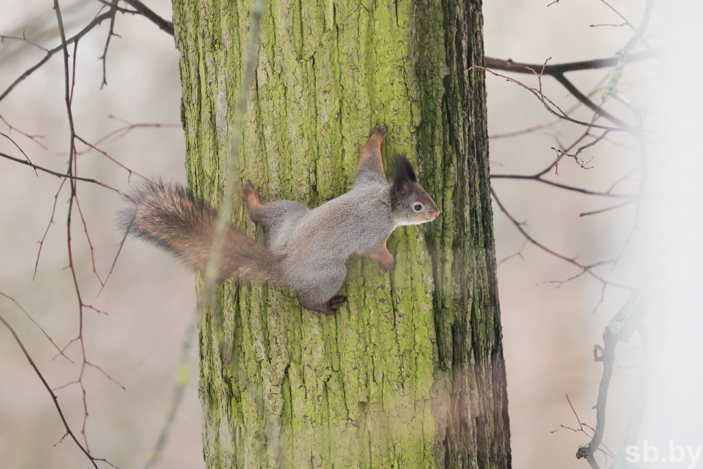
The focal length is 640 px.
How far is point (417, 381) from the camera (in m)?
0.561
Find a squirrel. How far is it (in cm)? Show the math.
Position in the image: (289, 229)
Edges: (126, 232), (439, 212)
Size in the image = √((439 − 126)² + (232 − 212)²) = 314 px
Physical size ≈ 29.0 cm
Depth = focal length × physical size / size in the image = 640 × 29.0 / 314 = 59.1 cm
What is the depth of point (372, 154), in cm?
57.4
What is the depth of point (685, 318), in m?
0.669
